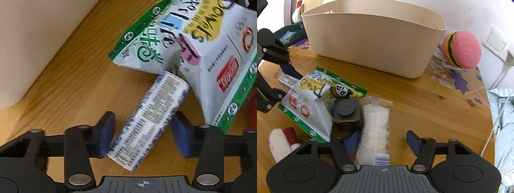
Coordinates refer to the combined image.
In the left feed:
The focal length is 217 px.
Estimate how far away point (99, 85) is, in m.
0.178
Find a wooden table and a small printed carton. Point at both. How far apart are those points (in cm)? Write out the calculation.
Wooden table: pixel (75, 78), depth ≈ 18.2 cm
Small printed carton: pixel (149, 123), depth ≈ 11.9 cm
Difference across the image ≈ 6.6 cm
Depth difference = 18.2 − 11.9 = 6.3 cm
Straight-line distance = √(difference across the image² + depth difference²) = √(6.6² + 6.3²) = 9.1 cm
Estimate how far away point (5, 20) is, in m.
0.109
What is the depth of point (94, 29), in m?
0.200
